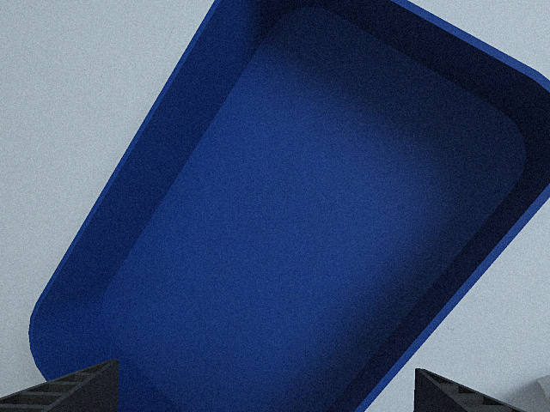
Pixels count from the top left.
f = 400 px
Query: Which one is farther, camera-wise: the point at [406, 373] or the point at [495, 225]?
Result: Probably the point at [406, 373].
Query: Can you tell how far the bin near [298, 209] is from the camera?
Result: 251mm from the camera.
Query: depth from camera for the point at [238, 261]
Result: Maybe 265mm.
Query: How far back from the lens is the point at [462, 44]?
Result: That's 171mm.
